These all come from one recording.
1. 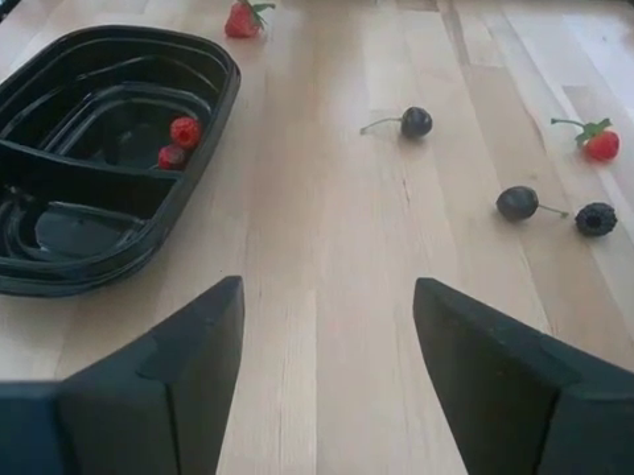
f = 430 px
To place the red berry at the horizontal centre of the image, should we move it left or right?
right
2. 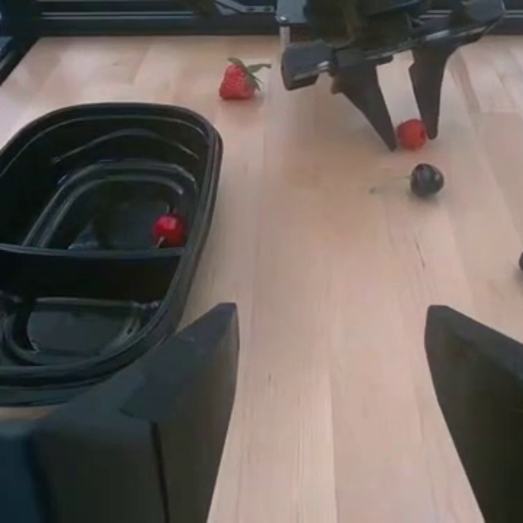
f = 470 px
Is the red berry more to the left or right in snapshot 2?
right
